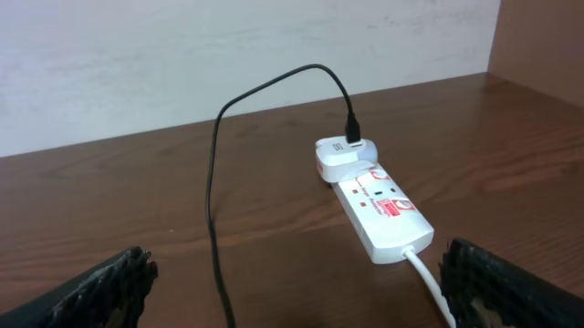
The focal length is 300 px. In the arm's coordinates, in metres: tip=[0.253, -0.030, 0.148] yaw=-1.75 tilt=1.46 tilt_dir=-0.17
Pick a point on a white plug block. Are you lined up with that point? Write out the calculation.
White plug block: pixel (394, 229)
Where the gripper would land if lowered vertically: below the picture
Offset right in the picture ≈ 0.082 m
Offset up in the picture ≈ 0.140 m
Picture right, in the arm's axes = (cos(yaw), sin(yaw)) = (cos(-1.75), sin(-1.75)) = (-0.178, -0.984)
Picture up, in the arm's axes = (-sin(yaw), cos(yaw)) = (0.984, -0.178)
Move = offset right * picture right + offset up * picture up = 0.082 * (-0.178, -0.984) + 0.140 * (0.984, -0.178) = (0.123, -0.106) m
New position = tip + move = (0.253, -0.030) + (0.123, -0.106) = (0.376, -0.136) m
Distance to move = sqrt(0.123^2 + (-0.106)^2) = 0.162 m
Lined up (within 0.02 m)? 0.162 >= 0.02, so no
